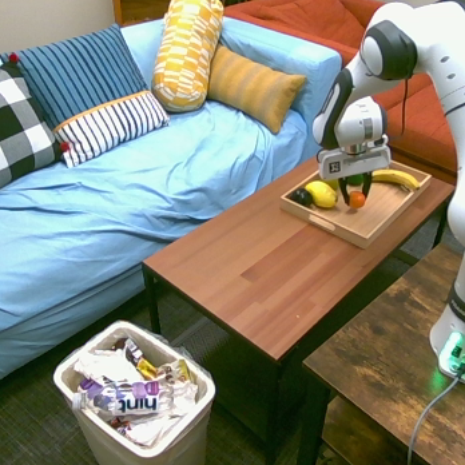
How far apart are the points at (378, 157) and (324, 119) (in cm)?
26.8
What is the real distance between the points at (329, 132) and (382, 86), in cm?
18.9
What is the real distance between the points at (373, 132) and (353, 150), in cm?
12.5
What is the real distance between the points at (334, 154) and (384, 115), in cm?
19.2
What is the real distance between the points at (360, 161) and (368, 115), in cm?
19.9
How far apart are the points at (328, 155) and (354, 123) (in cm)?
17.3
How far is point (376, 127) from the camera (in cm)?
127.0
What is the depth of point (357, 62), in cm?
111.7
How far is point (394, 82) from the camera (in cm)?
109.0
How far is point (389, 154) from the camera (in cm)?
144.1
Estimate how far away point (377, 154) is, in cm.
144.2
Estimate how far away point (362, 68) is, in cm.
109.9
